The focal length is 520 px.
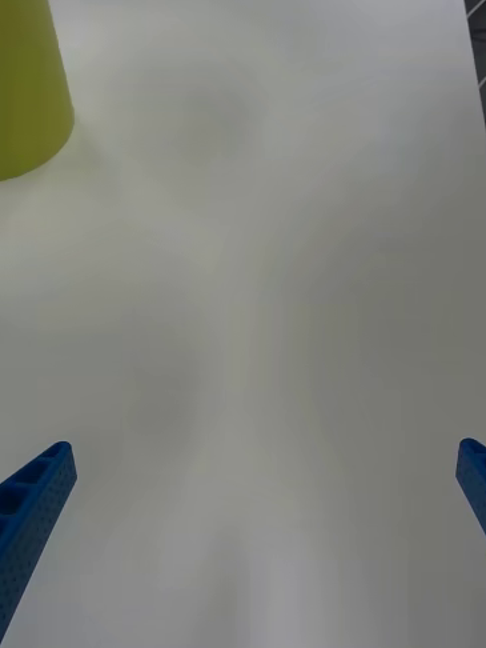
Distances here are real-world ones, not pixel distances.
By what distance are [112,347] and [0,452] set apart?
0.359 ft

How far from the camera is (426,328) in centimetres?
42.3

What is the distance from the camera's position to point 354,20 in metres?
0.624

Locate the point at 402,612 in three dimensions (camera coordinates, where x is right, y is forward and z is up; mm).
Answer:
(102, 333, -184)

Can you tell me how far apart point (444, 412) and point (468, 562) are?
102 millimetres

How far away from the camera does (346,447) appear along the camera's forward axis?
1.251 feet

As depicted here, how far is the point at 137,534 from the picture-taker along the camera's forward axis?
14.27 inches

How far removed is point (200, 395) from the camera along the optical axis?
40.4 centimetres

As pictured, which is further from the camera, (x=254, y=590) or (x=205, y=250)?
(x=205, y=250)

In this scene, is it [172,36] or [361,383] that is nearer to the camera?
[361,383]

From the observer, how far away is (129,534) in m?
0.363

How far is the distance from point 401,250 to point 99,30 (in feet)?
1.508

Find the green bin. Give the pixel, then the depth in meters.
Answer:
(0, 39), 0.400 meters

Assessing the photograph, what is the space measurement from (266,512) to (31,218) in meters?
0.338

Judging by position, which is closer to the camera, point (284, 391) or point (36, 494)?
point (36, 494)

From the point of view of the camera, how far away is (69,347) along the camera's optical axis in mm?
428

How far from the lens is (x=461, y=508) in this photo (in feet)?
1.173

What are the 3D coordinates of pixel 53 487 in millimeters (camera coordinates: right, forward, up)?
(-57, 162, -49)
